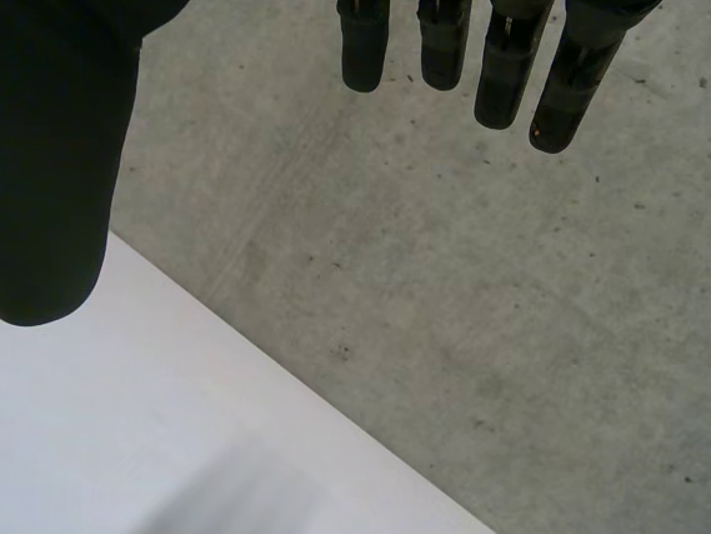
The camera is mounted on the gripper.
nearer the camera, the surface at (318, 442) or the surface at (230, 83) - the surface at (318, 442)
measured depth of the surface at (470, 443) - 66.3 centimeters
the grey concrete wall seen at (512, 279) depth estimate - 63.3 centimeters
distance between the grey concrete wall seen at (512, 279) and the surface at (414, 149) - 21.1 centimeters
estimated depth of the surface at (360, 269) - 67.7 centimeters
